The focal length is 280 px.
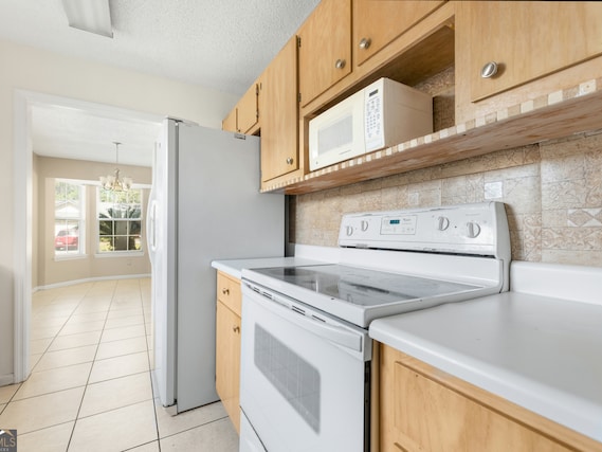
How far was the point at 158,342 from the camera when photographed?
1887 millimetres

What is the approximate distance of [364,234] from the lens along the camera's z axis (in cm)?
143

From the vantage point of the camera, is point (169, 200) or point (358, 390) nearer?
point (358, 390)

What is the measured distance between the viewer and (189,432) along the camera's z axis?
5.01ft

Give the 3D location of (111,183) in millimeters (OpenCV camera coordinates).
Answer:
(-2983, -666, 4332)

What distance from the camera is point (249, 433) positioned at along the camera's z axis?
3.96ft

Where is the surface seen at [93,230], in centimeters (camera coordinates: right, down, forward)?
(-420, 8, 555)

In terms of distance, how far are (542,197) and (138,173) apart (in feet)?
21.5

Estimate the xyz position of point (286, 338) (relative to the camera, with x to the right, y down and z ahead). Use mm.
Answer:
(-52, 375, 950)

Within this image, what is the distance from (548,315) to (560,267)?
0.86 ft

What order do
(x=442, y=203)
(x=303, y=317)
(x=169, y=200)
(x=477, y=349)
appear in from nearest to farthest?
1. (x=477, y=349)
2. (x=303, y=317)
3. (x=442, y=203)
4. (x=169, y=200)

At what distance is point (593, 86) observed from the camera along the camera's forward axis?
571 millimetres

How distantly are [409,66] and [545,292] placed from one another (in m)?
0.88

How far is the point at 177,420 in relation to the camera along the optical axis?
1613 millimetres

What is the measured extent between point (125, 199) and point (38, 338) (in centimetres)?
383

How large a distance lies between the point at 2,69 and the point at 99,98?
606 millimetres

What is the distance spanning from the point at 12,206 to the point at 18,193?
0.36 feet

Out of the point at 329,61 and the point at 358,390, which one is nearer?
the point at 358,390

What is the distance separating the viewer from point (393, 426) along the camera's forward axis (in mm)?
622

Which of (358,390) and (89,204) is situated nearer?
(358,390)

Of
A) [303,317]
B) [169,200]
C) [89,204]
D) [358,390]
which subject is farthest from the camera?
[89,204]

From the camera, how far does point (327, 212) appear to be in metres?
1.82

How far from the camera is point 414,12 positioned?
90cm
